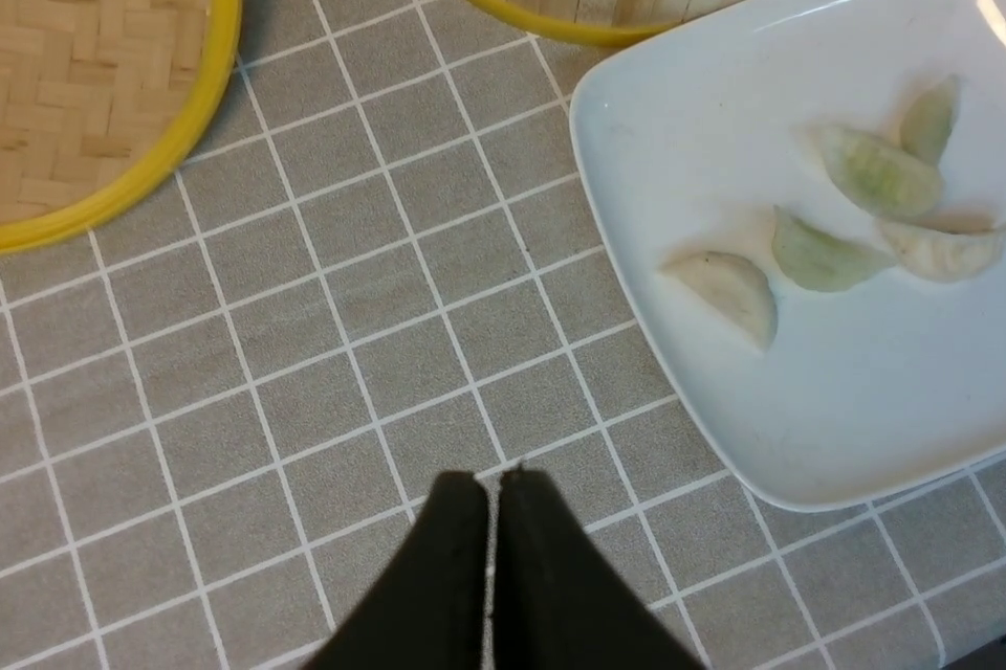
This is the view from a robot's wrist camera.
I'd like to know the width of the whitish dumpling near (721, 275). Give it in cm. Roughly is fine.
3
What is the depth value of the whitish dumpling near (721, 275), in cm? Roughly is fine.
43
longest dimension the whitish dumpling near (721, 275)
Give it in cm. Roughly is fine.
5
